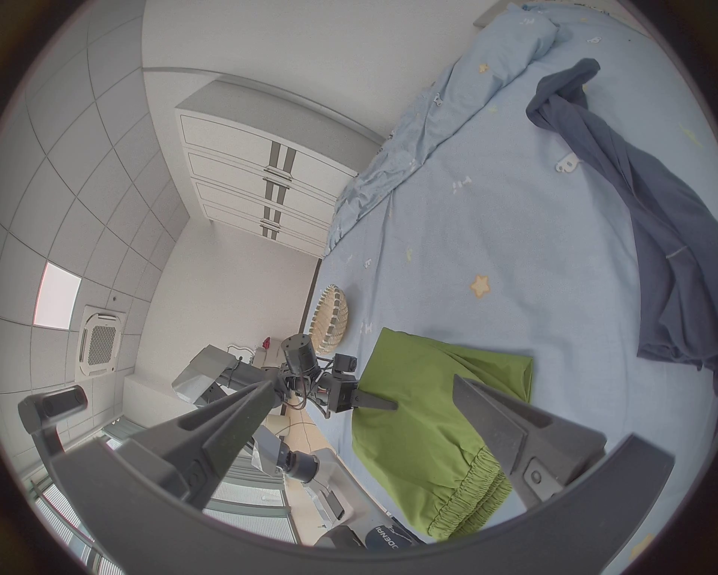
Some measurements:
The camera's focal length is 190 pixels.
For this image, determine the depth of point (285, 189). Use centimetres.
151.6 cm

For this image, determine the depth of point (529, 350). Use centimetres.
17.5 cm

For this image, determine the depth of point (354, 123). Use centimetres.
129.8 cm

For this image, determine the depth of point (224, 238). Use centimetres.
316.0 cm

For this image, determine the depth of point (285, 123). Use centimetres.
108.1 cm

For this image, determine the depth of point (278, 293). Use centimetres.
336.7 cm

